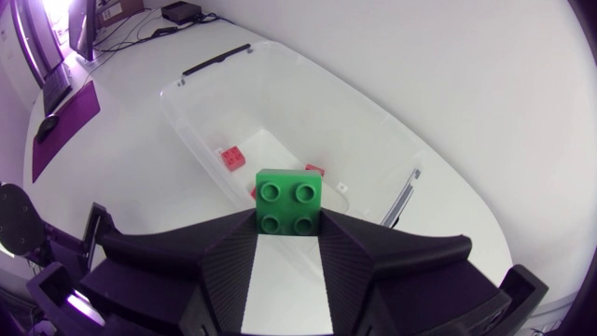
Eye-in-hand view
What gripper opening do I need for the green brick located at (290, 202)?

1.2 inches

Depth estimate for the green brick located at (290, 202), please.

3.7 inches

